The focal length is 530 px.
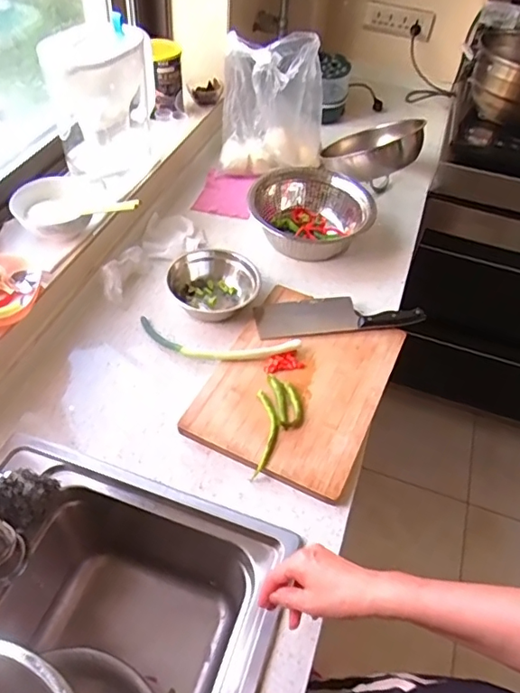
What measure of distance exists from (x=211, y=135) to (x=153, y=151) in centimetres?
19.3

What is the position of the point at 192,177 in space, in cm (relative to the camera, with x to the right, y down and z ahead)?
(-15.3, -38.4, 120.9)

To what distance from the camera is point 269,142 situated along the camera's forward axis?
1211 mm

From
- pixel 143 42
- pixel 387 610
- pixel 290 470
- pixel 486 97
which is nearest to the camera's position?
pixel 387 610

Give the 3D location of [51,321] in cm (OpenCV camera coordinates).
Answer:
(-33.8, -4.0, 86.2)

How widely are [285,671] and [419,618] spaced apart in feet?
0.670

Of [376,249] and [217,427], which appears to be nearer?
[217,427]

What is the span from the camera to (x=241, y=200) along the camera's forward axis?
1.139 meters

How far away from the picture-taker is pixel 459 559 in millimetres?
1541

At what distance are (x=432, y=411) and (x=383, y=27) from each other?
47.66 inches

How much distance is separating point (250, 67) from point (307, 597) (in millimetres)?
1011

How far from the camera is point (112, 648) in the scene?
0.790 meters

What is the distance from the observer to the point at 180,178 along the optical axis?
118.1cm

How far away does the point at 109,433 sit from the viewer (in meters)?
0.788

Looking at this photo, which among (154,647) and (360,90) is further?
(360,90)

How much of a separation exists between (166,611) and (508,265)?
1115 millimetres

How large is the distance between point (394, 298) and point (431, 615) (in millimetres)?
625

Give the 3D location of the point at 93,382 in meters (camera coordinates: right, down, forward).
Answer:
(-0.266, 0.057, 0.851)

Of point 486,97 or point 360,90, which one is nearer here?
point 486,97

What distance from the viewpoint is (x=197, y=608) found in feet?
2.692

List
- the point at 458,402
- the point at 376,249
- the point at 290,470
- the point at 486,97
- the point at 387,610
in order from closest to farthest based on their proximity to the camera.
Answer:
the point at 387,610, the point at 290,470, the point at 376,249, the point at 486,97, the point at 458,402

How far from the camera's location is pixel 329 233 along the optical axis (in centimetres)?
113.5

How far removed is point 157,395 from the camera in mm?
835
